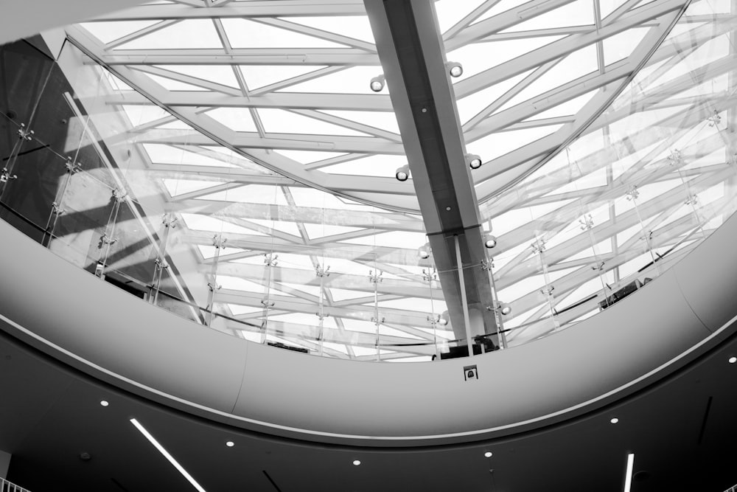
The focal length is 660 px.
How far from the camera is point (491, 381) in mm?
11898

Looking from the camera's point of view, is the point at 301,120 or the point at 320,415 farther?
the point at 301,120

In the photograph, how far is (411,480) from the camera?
13078 millimetres

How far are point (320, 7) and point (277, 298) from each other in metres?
6.11

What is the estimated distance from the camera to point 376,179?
19.0m

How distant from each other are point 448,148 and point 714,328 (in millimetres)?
6575

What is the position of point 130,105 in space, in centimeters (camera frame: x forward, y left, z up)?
(1495, 539, 318)

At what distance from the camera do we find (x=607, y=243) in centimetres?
1217

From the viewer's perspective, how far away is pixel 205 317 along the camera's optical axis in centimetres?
1196

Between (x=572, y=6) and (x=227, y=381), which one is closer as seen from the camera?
(x=227, y=381)

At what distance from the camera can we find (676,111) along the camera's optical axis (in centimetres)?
1183

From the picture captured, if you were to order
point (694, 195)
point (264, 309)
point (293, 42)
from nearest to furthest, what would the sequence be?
1. point (694, 195)
2. point (264, 309)
3. point (293, 42)

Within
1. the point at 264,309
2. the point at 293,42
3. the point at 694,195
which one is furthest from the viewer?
the point at 293,42

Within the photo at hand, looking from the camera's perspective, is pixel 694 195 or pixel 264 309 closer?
pixel 694 195

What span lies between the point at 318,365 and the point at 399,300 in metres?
2.37

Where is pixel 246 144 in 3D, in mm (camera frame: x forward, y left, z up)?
(17891, 3300, 2732)

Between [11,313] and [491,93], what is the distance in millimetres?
11719

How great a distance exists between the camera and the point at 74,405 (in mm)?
11047

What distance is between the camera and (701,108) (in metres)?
11.2

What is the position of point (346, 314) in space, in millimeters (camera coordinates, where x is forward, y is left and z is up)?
(13172, 448, -1365)

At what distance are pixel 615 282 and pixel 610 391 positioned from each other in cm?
196

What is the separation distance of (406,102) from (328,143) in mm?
4849

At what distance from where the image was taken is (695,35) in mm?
11930
